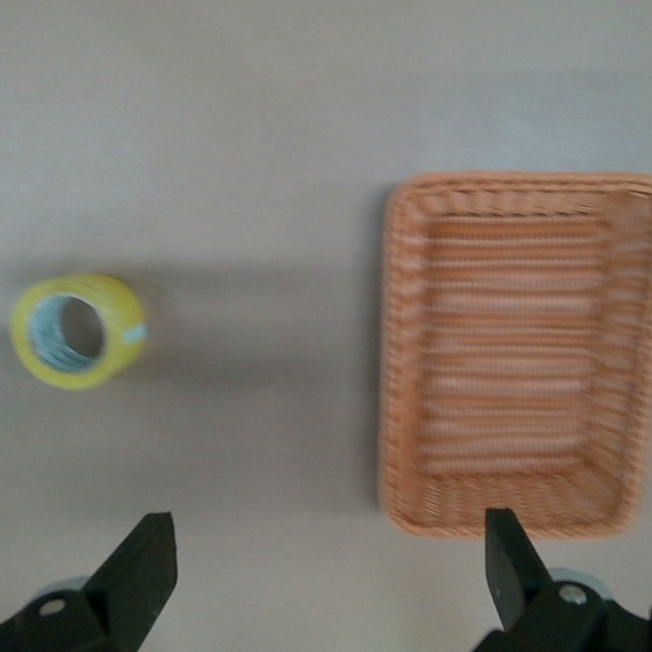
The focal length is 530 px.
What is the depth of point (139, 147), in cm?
50.3
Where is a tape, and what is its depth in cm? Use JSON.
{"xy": [41, 345], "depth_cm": 51.0}
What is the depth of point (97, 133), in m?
0.501
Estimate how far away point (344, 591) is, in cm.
59.3
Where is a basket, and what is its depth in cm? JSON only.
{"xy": [527, 281], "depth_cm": 51.1}
